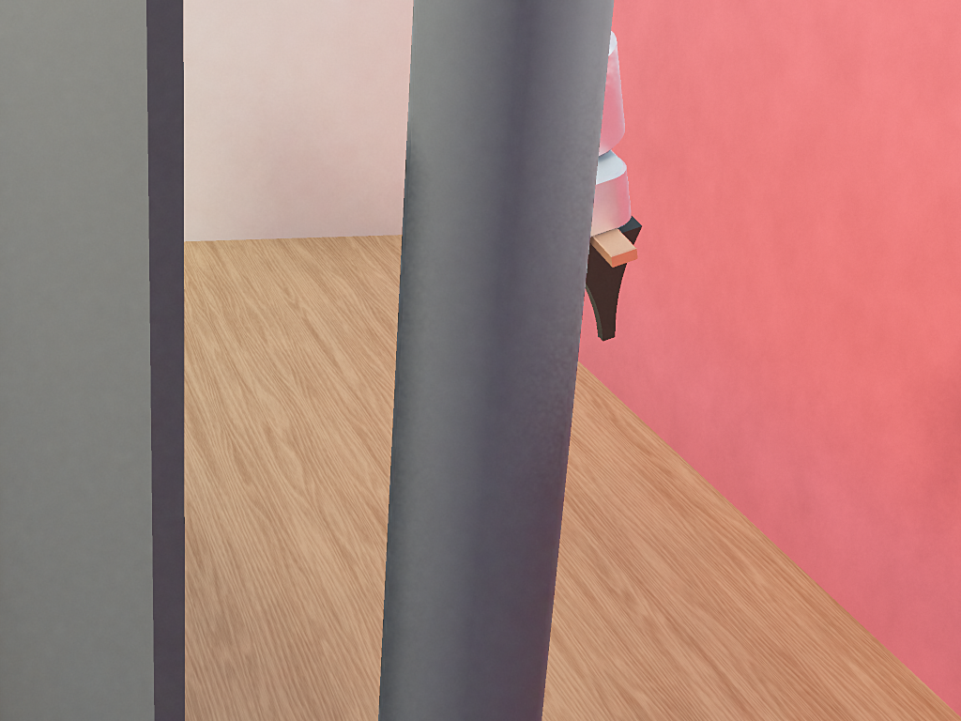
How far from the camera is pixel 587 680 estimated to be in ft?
2.856

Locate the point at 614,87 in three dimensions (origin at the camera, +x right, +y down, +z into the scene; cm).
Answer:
(5.6, -11.3, 60.9)

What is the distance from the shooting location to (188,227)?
5.299 ft

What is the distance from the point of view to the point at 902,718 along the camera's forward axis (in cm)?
85.6

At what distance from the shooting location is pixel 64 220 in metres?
0.398

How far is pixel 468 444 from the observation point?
13.35 inches

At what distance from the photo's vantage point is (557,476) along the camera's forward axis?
1.160ft

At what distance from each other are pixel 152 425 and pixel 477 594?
0.087 meters

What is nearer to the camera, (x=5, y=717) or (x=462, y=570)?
(x=462, y=570)

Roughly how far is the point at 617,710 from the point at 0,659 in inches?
15.01

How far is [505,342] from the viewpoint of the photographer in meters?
0.329

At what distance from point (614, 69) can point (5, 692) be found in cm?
35.4

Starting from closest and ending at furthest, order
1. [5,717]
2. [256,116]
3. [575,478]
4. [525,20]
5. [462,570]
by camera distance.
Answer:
[525,20] < [462,570] < [5,717] < [575,478] < [256,116]

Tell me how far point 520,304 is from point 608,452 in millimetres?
859

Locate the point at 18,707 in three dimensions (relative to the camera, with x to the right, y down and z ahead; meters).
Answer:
(-0.177, 0.133, 0.563)

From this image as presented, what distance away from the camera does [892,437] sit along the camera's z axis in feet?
3.587

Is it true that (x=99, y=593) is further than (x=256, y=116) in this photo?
No

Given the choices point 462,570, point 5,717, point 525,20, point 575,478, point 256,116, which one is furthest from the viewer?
point 256,116

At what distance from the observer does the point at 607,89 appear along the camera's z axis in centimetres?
60.5

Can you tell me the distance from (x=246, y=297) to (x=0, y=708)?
2.898ft

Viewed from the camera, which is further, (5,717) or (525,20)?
(5,717)

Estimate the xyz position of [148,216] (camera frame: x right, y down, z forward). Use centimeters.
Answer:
(-7.3, -3.2, 32.4)

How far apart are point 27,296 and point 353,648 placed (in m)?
0.475
